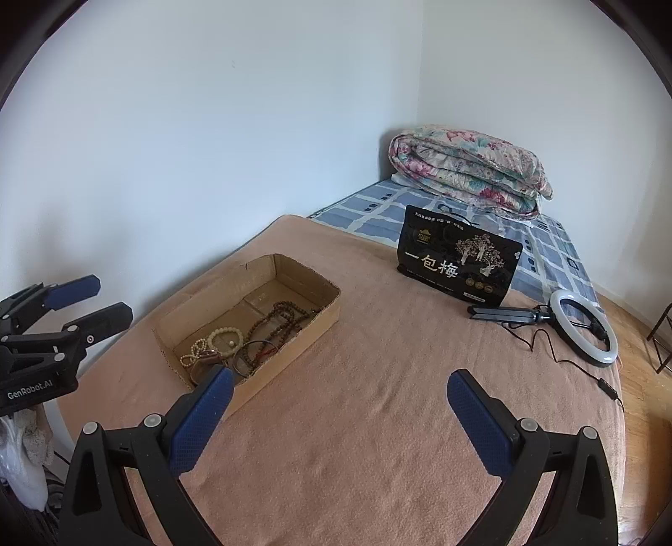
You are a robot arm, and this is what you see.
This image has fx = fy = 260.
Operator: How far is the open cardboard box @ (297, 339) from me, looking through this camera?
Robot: 32.8 centimetres
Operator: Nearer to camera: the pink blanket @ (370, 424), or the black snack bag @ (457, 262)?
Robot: the pink blanket
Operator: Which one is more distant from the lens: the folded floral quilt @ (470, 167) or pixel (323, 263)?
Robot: the folded floral quilt @ (470, 167)
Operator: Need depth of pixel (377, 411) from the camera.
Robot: 30.8 centimetres
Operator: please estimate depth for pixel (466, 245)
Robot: 42.9 centimetres
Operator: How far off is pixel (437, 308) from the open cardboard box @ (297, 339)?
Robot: 27.7 centimetres
